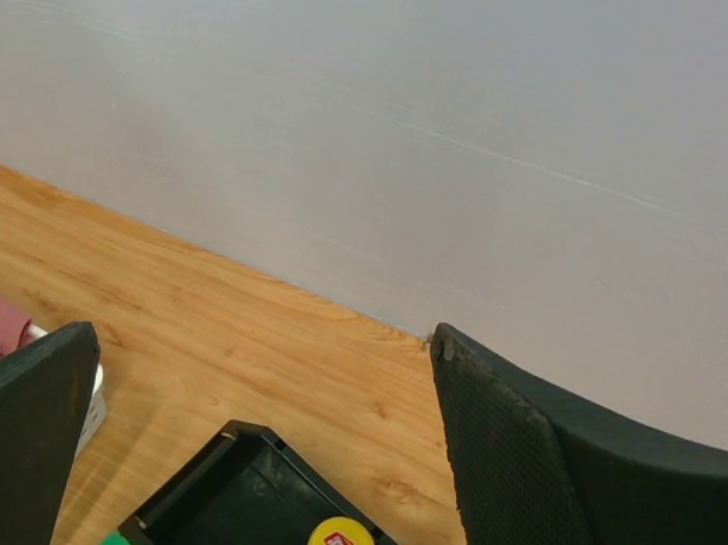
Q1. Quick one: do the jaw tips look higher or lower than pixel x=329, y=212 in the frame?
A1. lower

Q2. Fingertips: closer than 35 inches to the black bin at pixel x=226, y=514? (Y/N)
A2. Y

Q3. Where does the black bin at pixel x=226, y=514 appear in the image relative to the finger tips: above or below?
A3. below

